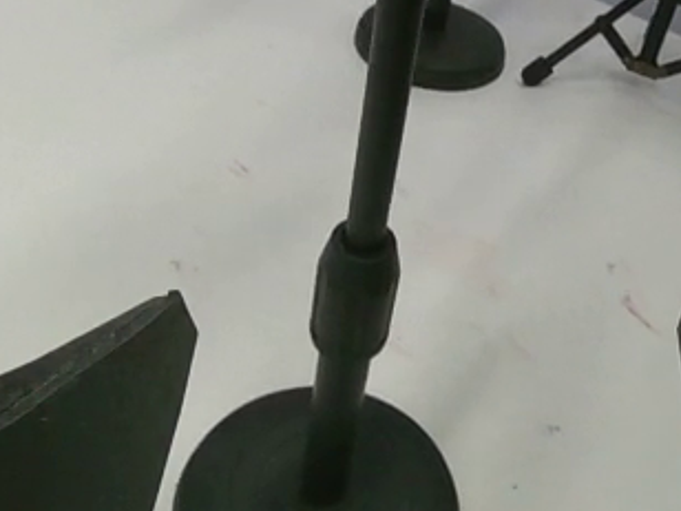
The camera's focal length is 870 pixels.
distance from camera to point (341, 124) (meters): 0.546
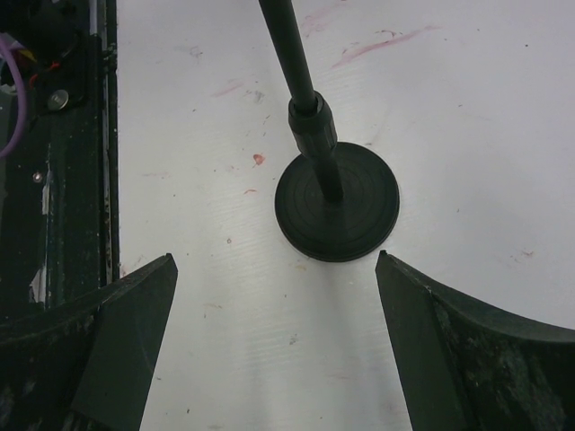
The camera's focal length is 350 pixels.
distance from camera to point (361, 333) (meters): 0.283
